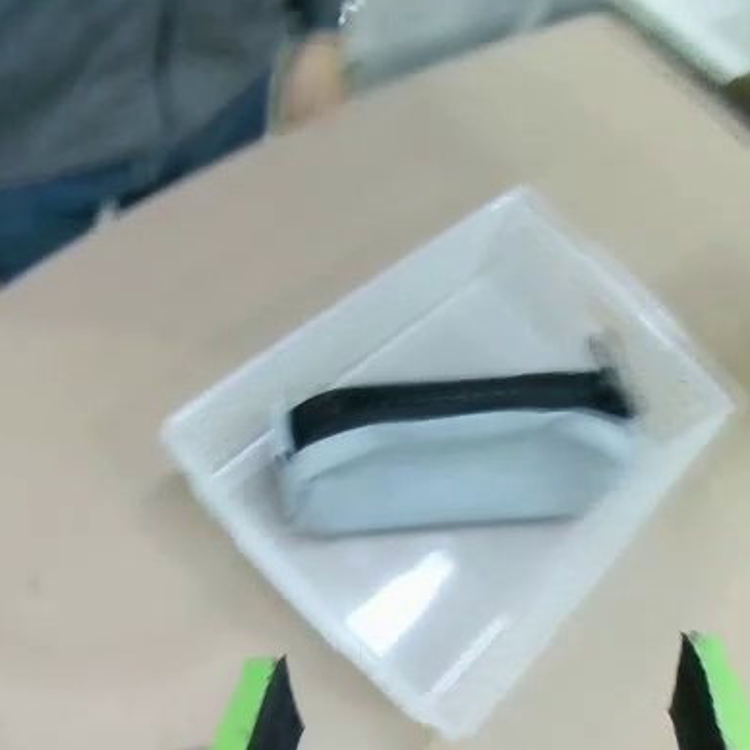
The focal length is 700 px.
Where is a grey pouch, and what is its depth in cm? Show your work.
Pixel: (503, 449)
Endpoints: (276, 466), (635, 440)
Apparent size = √((635 - 276)² + (466 - 440)²) = 360 px
Real size ≈ 19.6 cm
Depth = focal length · real size / apparent size = 700 · 19.6 / 360 = 38.1 cm
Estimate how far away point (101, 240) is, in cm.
44.9
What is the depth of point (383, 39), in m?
0.991
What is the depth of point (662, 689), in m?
0.442
